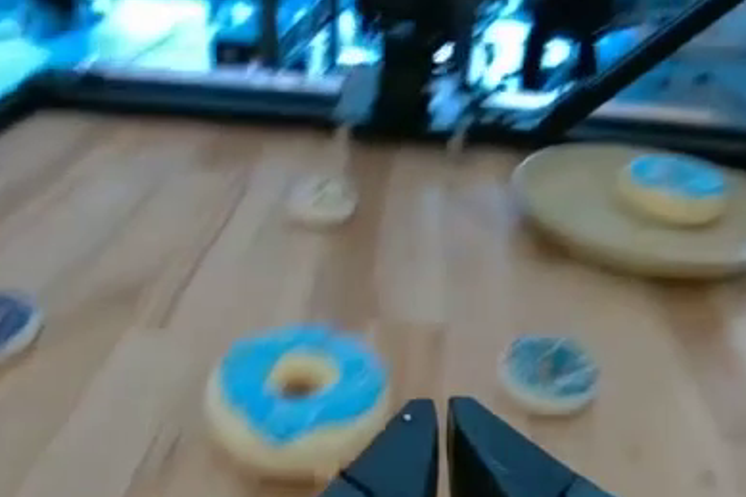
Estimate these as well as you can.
Which way would a fan aimed from the small blue sprinkled donut near (549, 371) at the blue-iced donut near (298, 390) push the air, left or right as seen by the camera?
Answer: left
Moving leftward in the image from the small blue sprinkled donut near (549, 371), is the gripper heading away from or toward the blue-iced donut near (298, 390)?
Answer: toward
